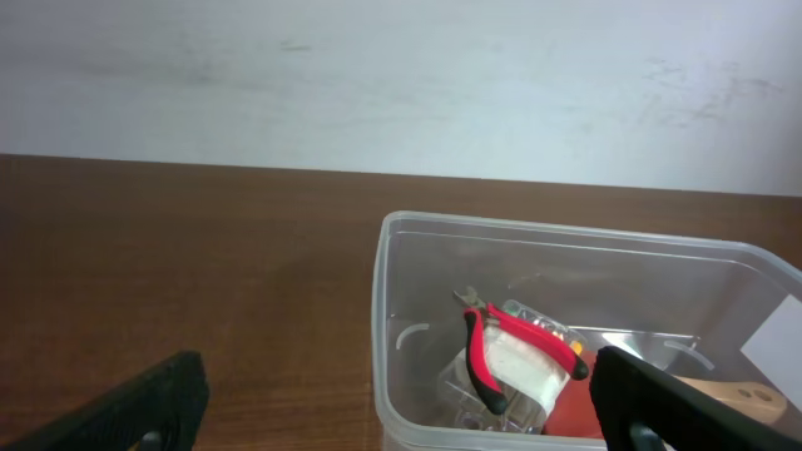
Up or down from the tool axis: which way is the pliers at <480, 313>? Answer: Down.
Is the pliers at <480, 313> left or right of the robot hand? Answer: Right.
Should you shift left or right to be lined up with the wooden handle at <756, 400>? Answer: Right.
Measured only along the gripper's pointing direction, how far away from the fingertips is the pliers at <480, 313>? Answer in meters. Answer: 0.169 m.
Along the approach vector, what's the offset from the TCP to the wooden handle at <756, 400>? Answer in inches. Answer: 5.5 in.
